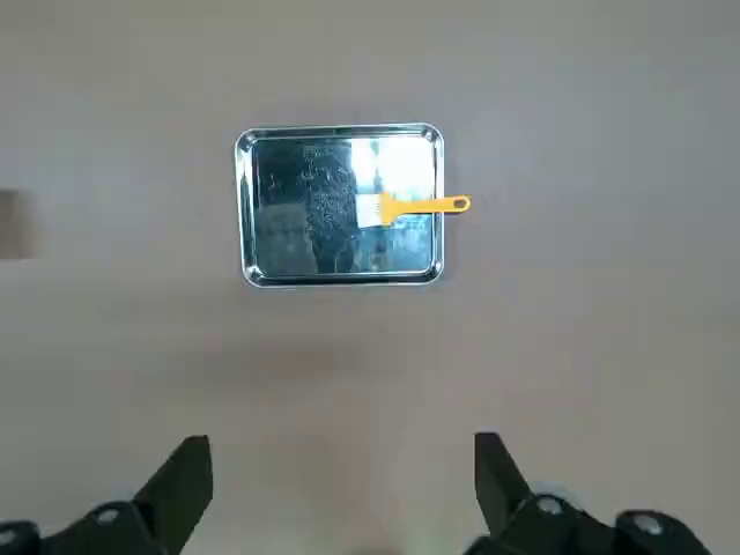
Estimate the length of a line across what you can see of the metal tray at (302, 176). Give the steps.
Actual size ≈ 20.5 cm
Opposite edges: (338, 126), (341, 283)
Size in pixels = sqrt((341 - 338)^2 + (283 - 126)^2) = 157 px
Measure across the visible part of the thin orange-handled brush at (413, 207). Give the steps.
Actual size ≈ 14.6 cm
Opposite edges: (356, 211), (469, 205)
Size in pixels = sqrt((469 - 356)^2 + (211 - 205)^2) = 113 px
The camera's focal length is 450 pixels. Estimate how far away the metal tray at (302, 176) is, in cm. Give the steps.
Distance from the camera = focal length * actual size / size in pixels = 450 * 20.5 / 157 = 58.8 cm
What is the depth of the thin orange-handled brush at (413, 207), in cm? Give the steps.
Distance from the camera = focal length * actual size / size in pixels = 450 * 14.6 / 113 = 58.1 cm
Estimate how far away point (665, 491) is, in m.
0.64
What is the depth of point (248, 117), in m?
0.58
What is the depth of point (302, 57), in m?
0.56
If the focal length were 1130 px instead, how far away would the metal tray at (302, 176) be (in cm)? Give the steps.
Distance from the camera = focal length * actual size / size in pixels = 1130 * 20.5 / 157 = 147.5 cm
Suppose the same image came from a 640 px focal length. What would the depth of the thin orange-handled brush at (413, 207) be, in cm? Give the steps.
Distance from the camera = focal length * actual size / size in pixels = 640 * 14.6 / 113 = 82.7 cm
